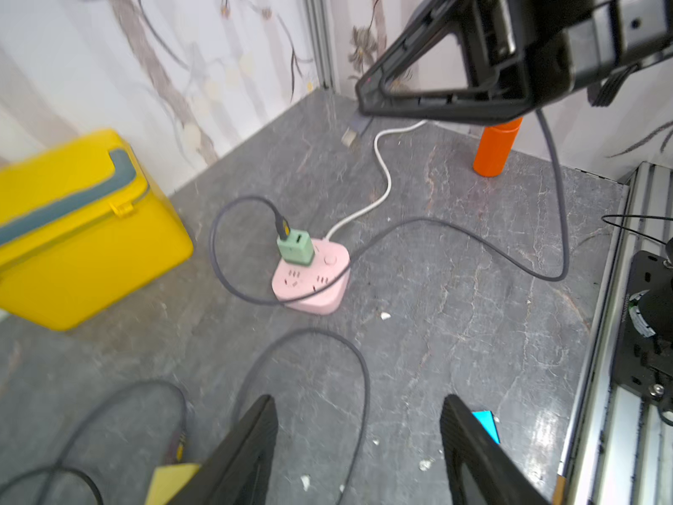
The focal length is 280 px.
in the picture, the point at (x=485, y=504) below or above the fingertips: below
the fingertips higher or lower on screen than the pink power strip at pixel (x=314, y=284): lower
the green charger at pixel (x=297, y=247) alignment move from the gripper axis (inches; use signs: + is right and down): (-2.9, 3.0)
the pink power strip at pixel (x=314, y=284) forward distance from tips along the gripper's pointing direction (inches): 10.1
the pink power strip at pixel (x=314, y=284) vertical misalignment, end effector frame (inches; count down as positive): 4.8
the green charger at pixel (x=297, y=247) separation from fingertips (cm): 29.0
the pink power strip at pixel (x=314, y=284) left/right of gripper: left
